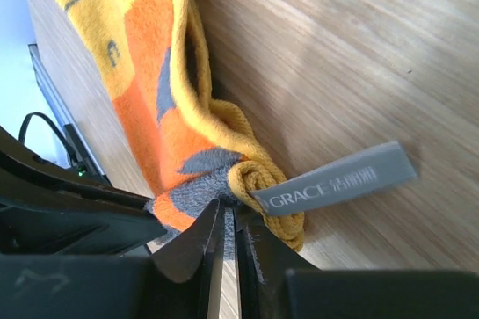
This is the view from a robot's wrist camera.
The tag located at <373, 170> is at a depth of 10.0 cm.
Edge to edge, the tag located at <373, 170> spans 1.3 cm.
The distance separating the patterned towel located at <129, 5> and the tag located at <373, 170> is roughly 13.9 cm.
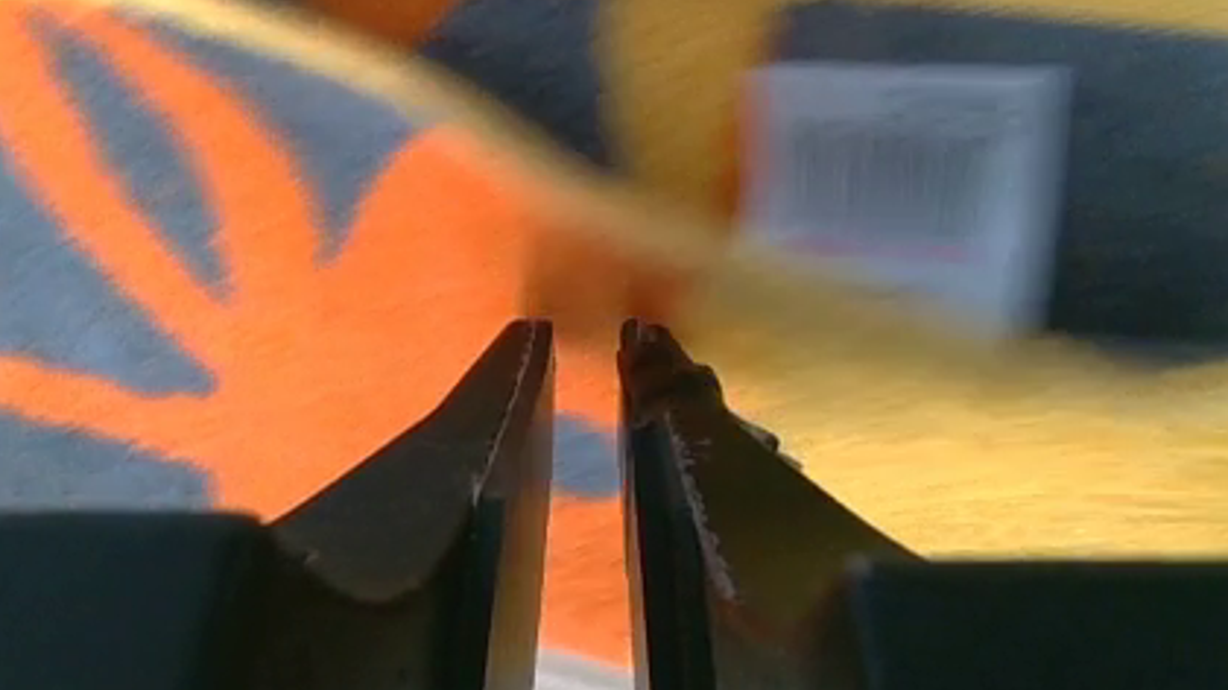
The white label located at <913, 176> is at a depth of 13.0 cm.
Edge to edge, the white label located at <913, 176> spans 3.5 cm.
